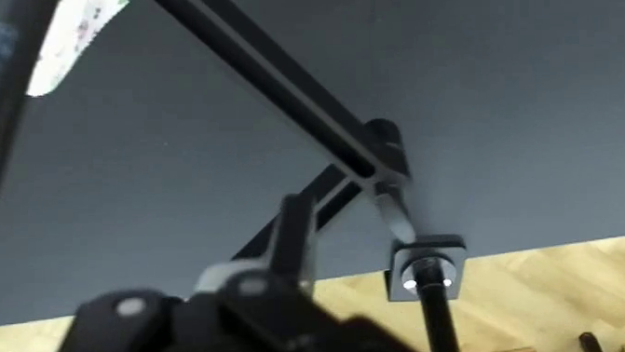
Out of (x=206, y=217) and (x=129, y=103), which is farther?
(x=206, y=217)

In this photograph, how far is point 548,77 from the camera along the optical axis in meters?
0.587

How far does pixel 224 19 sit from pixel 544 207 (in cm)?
47.9

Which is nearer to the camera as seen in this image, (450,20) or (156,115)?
(450,20)

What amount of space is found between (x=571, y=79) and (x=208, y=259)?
1.277 ft

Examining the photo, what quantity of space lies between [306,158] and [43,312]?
1.066 feet

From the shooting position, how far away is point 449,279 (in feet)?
2.345

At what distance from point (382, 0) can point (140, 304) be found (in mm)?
463

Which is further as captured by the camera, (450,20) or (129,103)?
(129,103)

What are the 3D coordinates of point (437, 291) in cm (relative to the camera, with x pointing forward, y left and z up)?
(69.7, -12.8, -11.9)

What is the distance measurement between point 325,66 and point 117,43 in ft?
0.543

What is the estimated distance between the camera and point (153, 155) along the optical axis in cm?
61.7

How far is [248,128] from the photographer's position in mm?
606

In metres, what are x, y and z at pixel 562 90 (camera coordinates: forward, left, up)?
(0.596, -0.225, 0.077)

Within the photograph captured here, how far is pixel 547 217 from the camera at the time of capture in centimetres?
68.8

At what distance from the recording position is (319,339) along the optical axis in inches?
3.76

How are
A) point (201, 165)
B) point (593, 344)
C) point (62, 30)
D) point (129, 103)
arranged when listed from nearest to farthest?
point (62, 30) < point (129, 103) < point (201, 165) < point (593, 344)

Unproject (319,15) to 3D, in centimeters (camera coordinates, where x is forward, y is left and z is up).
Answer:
(54.3, -0.6, 12.9)

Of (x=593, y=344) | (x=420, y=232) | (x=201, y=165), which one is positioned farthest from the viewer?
(x=593, y=344)

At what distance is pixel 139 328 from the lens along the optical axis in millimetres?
105

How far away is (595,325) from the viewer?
198.6 cm

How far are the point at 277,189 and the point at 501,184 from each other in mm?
219

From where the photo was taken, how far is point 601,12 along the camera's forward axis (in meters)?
0.550
